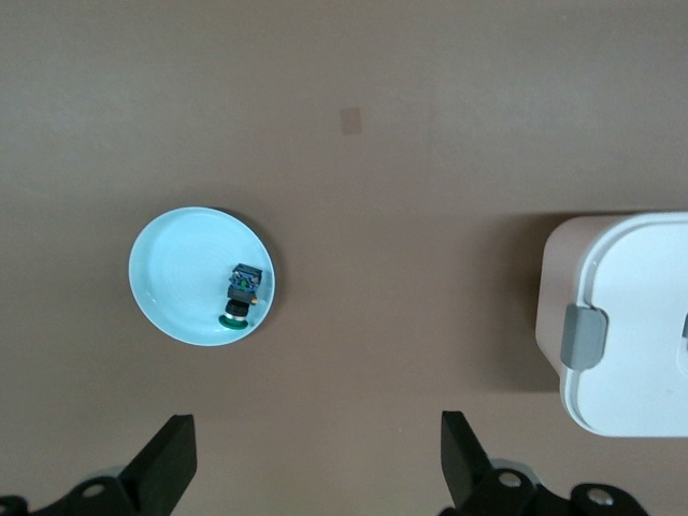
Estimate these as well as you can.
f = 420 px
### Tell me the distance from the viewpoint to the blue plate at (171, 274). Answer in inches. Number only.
21.4

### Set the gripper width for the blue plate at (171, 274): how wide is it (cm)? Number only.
18.6

